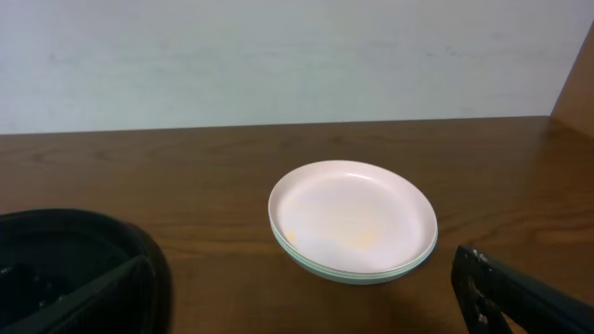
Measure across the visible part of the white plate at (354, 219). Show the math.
True size ≈ 17.8 cm
Edges: (270, 218), (434, 218)
Size in pixels = 434 - 270 = 164 px
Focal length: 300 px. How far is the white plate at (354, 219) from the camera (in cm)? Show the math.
Distance = focal length · true size / size in pixels = 300 · 17.8 / 164 = 32.6 cm
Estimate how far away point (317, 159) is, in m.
0.49
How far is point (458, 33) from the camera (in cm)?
54.0
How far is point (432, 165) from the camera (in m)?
0.47
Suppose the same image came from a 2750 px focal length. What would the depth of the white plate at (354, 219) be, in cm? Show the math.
Distance = focal length · true size / size in pixels = 2750 · 17.8 / 164 = 298.5 cm
